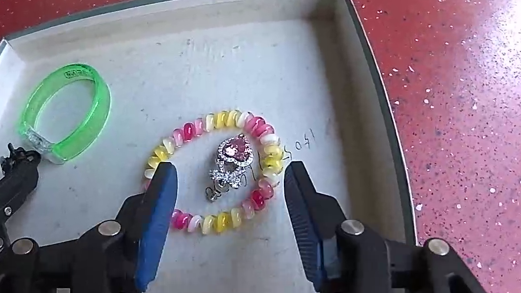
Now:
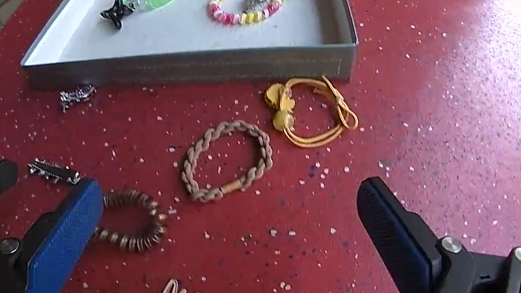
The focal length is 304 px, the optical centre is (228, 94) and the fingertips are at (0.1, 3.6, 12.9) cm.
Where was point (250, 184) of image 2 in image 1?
out of view
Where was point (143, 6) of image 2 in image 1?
[49, 156]
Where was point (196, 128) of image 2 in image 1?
out of view
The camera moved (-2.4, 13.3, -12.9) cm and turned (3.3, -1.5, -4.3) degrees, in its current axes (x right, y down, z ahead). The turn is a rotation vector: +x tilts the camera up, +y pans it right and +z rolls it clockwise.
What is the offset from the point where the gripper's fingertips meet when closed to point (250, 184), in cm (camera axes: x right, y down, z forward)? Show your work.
Match in image 1: out of view, so can't triangulate
Estimated depth ≈ 17.8 cm
Right of the camera ≈ 1.3 cm
Down from the camera ≈ 5.5 cm
Offset = (right, down, depth) − fingertips = (1.3, 5.5, 17.8) − (0.1, 3.6, 12.9) = (1.2, 1.9, 4.9) cm
Would closing now pinch that exact spot? no
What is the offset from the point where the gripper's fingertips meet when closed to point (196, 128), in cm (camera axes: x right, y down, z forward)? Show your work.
Match in image 1: out of view, so can't triangulate
Estimated depth ≈ 21.0 cm
Right of the camera = (x − centre x) × depth ÷ focal length = (196 − 228) × 21.0 ÷ 304 = -2.2 cm
Down from the camera = (y − centre y) × depth ÷ focal length = (128 − 94) × 21.0 ÷ 304 = 2.3 cm
Offset = (right, down, depth) − fingertips = (-2.2, 2.3, 21.0) − (0.1, 3.6, 12.9) = (-2.3, -1.3, 8.1) cm
Would closing now pinch that exact spot? no
